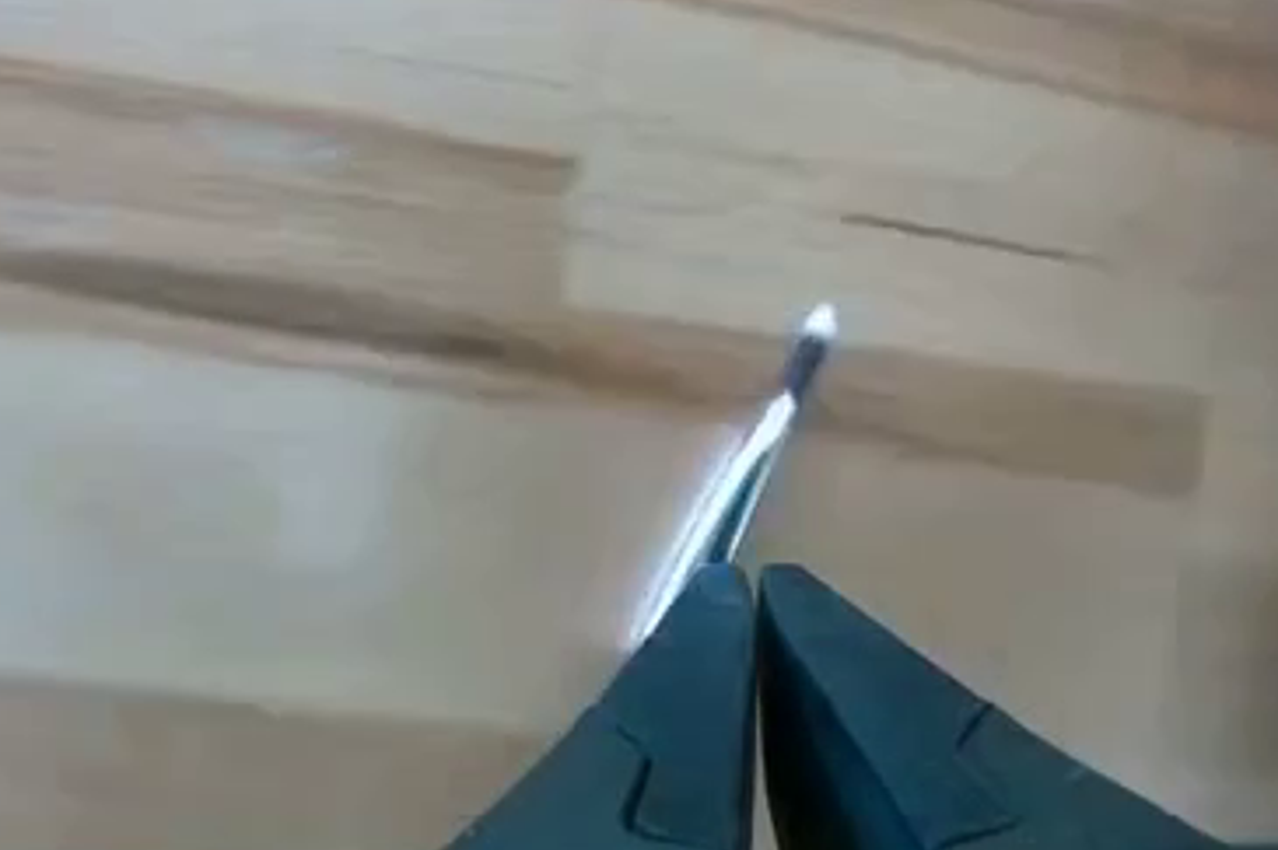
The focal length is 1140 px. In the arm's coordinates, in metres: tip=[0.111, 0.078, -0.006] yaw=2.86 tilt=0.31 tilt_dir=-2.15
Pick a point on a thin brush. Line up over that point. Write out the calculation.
Thin brush: at (754, 456)
Going straight down, the gripper lands at: (750, 590)
Gap right in the image ~ 0.000 m
Gap up in the image ~ 0.015 m
Image right, in the arm's axes = (cos(yaw), sin(yaw)) = (cos(2.86), sin(2.86)) = (-0.961, 0.278)
Image up, in the arm's axes = (-sin(yaw), cos(yaw)) = (-0.278, -0.961)
Move = gap right * image right + gap up * image up = 0.000 * (-0.961, 0.278) + 0.015 * (-0.278, -0.961) = (-0.004, -0.014) m
New position = tip + move = (0.111, 0.078) + (-0.004, -0.014) = (0.107, 0.064) m
Length of the move = sqrt((-0.004)**2 + (-0.014)**2) = 0.015 m
Lined up already (within 0.02 m)? 0.015 < 0.02, so yes
